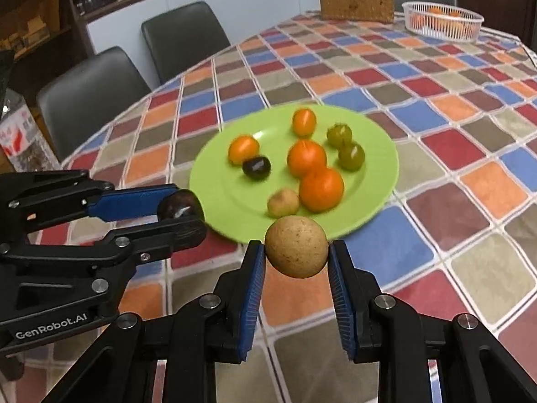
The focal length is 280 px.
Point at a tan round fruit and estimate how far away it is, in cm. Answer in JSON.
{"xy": [296, 244], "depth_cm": 11.1}
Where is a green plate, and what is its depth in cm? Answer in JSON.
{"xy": [232, 200], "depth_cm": 27.0}
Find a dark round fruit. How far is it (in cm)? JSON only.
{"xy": [181, 203], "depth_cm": 14.6}
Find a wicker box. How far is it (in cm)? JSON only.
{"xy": [336, 4], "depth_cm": 83.9}
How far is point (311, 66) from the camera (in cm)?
53.7
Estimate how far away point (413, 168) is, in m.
0.288
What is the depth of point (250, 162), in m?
0.286
